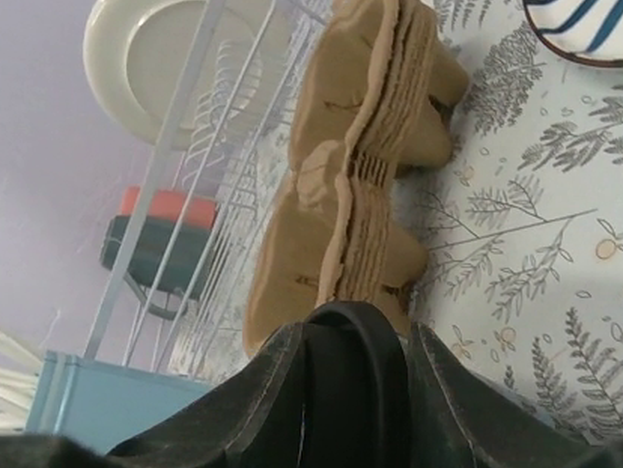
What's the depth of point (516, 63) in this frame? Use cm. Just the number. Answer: 30.4
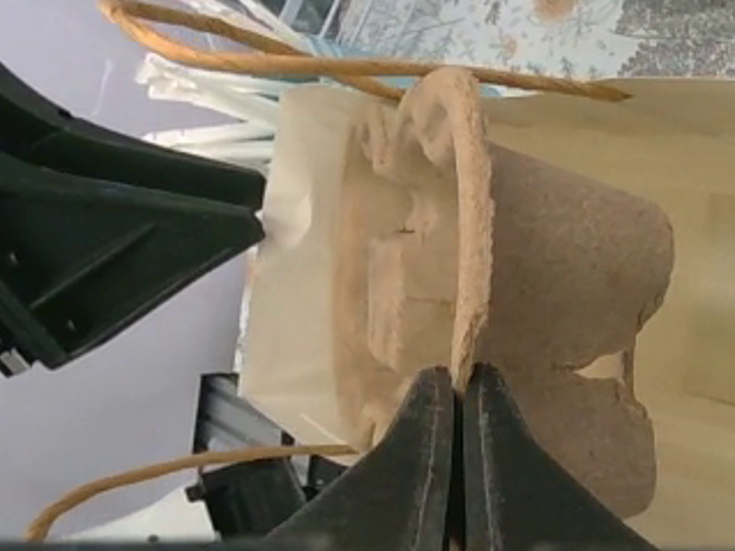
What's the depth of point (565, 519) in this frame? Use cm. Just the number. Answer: 8.3
